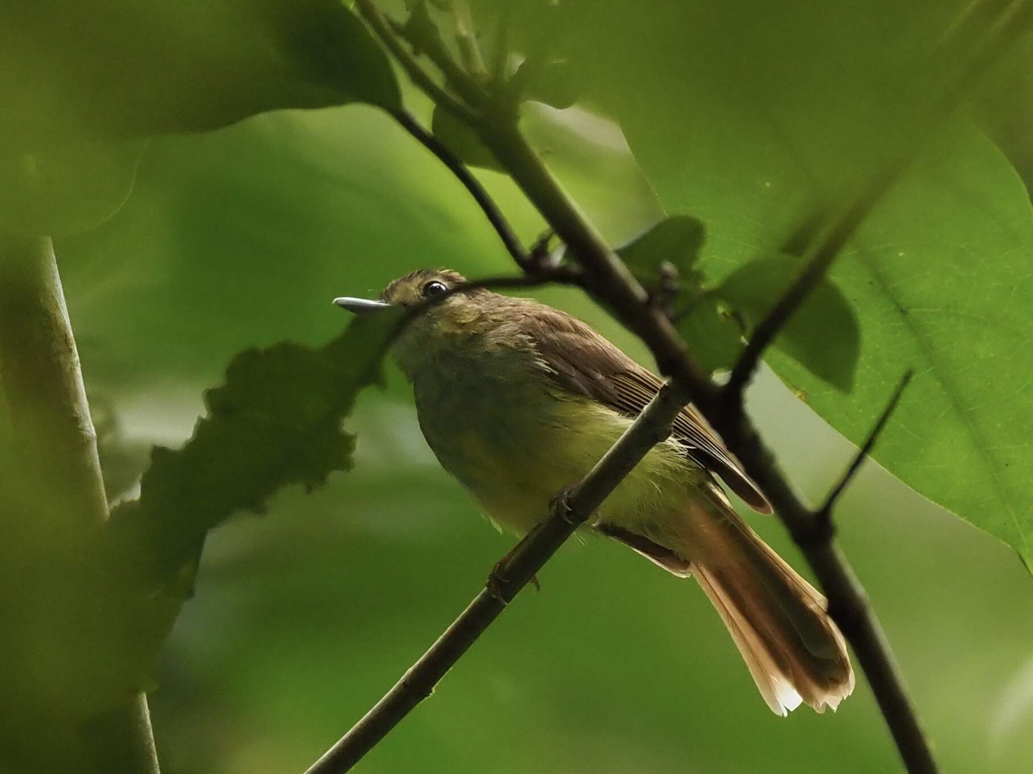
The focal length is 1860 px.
* **est. distance the surface at x=60, y=71 to the bird at x=561, y=425:** 19.9 cm
* **est. distance the surface at x=493, y=466 to the surface at x=267, y=175:** 13.1 cm
* **the surface at x=241, y=586 observed depth:** 38.0 cm
* **distance camera to the bird:** 37.6 cm
* **measured depth of the surface at x=60, y=71:** 18.8 cm
* **camera-to-surface at x=267, y=175 distance:** 25.7 cm
